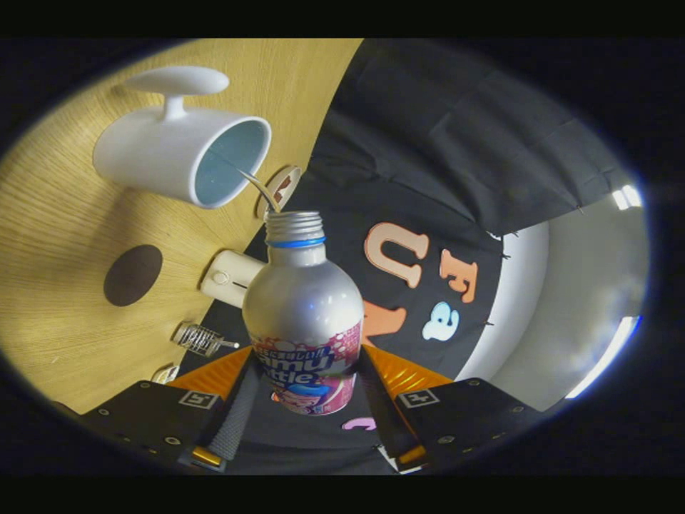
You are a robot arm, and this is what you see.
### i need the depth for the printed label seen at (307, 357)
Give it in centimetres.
Roughly 10.4 cm.

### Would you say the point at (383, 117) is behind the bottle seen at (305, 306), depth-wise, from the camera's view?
Yes.

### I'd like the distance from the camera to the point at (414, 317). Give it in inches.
Looks like 35.7 in.

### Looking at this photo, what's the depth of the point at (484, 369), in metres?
About 1.245 m from the camera.

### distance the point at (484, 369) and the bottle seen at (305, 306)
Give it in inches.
Straight line: 70.4 in.

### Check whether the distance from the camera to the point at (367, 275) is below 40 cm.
No.

